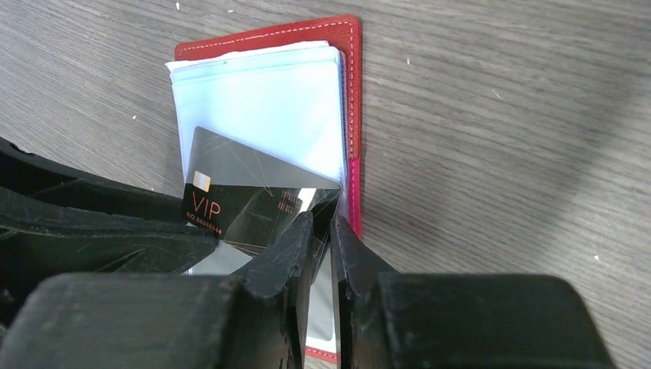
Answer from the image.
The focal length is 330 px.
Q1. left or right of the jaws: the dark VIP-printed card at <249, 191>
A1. left

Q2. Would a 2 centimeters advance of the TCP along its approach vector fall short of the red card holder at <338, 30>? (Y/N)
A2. Y

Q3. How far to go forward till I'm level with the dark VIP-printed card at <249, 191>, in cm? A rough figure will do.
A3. 2 centimeters

